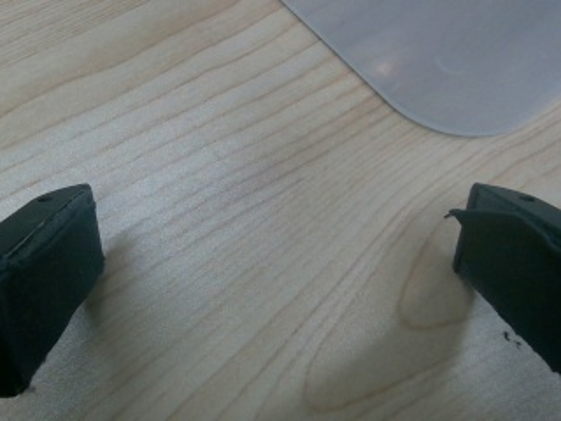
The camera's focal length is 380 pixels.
| the box at pixel (475, 60) range from camera | 5.1 inches |
| nearer to lens (the surface at (256, 227) / the surface at (347, 69)) | the surface at (256, 227) |
| estimated 3D distance, the surface at (347, 69) to the box at pixel (475, 60) | 1.7 inches |
